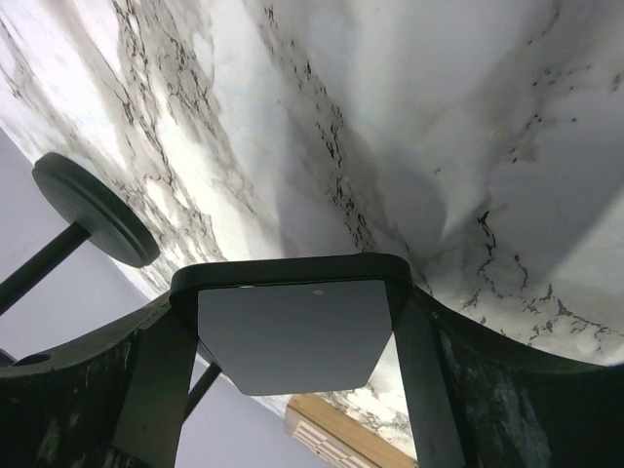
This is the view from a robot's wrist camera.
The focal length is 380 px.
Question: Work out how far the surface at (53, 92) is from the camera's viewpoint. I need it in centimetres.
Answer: 19.6 cm.

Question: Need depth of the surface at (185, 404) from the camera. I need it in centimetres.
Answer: 12.5 cm.

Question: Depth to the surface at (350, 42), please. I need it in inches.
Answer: 3.4 in.

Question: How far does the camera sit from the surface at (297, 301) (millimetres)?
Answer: About 119 mm from the camera.

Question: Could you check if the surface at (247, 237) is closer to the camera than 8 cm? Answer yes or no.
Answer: no

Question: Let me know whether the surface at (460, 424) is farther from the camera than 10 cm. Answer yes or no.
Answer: no

